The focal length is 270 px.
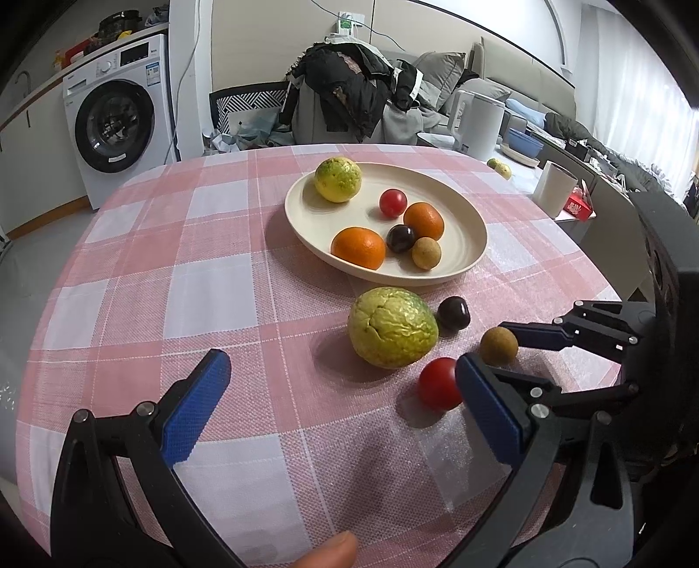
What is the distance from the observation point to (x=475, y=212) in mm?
258

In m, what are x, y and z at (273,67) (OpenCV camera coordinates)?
(-0.438, -1.307, 1.293)

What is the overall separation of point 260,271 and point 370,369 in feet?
0.39

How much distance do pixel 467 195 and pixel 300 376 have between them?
1.081ft

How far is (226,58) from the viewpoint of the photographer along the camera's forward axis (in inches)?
45.32

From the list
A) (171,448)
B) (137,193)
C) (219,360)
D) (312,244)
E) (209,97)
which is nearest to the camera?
(171,448)

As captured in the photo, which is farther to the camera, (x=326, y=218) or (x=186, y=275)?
(x=326, y=218)

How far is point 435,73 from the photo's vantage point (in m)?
1.14

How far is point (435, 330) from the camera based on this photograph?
0.14 metres

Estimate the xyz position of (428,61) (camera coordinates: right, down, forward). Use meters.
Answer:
(0.503, -1.235, 1.150)

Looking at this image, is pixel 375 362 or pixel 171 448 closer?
pixel 171 448

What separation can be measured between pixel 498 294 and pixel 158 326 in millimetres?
284

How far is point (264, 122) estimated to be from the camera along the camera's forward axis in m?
1.49

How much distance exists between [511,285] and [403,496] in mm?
207

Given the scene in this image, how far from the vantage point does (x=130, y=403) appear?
0.392 feet

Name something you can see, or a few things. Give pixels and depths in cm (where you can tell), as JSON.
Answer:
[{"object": "large green fruit", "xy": [392, 333], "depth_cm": 13.4}, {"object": "white kettle", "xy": [479, 117], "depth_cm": 66.2}, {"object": "washing machine", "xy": [118, 117]}, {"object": "cream plate", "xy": [471, 235], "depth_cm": 25.1}, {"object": "dark plum", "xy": [453, 313], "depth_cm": 17.5}, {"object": "red tomato", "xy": [439, 382], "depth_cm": 13.2}]

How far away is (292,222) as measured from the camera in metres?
0.21

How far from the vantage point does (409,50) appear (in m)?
1.37
